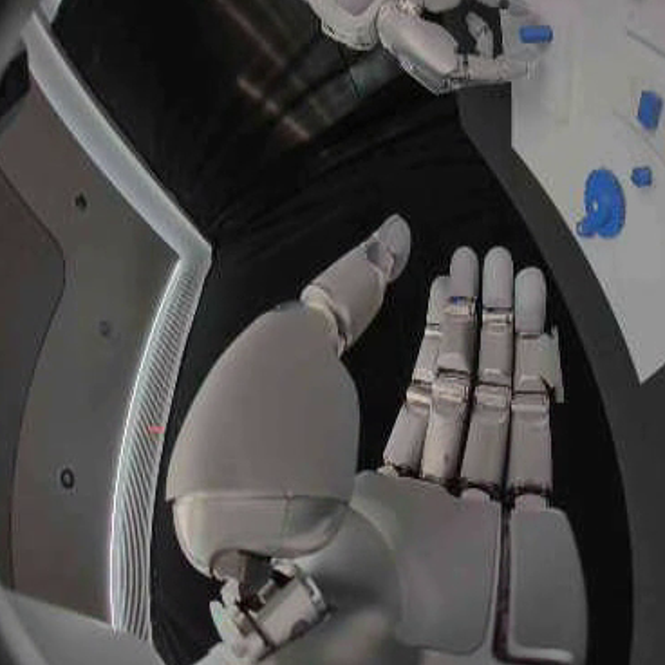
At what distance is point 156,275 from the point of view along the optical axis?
4.019 ft

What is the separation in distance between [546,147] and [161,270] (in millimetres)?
1657

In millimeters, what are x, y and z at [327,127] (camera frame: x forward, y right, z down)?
(1028, -45, -775)

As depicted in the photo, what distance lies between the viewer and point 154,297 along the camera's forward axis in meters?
1.202

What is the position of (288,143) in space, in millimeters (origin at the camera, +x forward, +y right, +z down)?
(1114, -245, -756)

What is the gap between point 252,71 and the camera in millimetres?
840

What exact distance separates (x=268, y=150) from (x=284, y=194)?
0.211 metres

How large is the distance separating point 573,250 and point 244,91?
129.1 centimetres

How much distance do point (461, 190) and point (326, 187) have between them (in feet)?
2.113

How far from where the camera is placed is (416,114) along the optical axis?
85.5 cm

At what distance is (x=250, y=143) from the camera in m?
1.121

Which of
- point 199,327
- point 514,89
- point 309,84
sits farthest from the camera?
point 199,327

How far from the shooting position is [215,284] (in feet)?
4.465

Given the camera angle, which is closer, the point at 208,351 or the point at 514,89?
the point at 514,89

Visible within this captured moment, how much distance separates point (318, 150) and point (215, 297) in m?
0.820

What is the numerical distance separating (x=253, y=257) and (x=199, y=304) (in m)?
0.477

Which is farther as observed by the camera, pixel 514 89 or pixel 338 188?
pixel 338 188

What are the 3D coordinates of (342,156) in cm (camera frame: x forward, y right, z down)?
(108.9, 3.0, -68.3)

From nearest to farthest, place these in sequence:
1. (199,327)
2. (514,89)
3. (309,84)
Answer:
(514,89)
(309,84)
(199,327)

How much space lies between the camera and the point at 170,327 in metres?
1.221

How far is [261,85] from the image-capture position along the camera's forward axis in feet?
2.929

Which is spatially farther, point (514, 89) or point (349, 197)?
point (349, 197)

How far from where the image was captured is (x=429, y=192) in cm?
72.5
